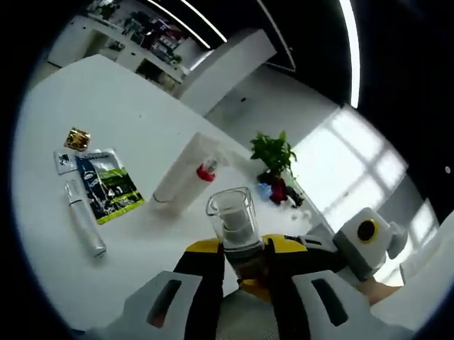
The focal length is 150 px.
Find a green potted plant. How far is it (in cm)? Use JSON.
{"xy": [277, 154], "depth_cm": 103.1}
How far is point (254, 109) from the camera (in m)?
2.851
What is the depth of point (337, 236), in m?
0.152
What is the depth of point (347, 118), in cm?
197.6
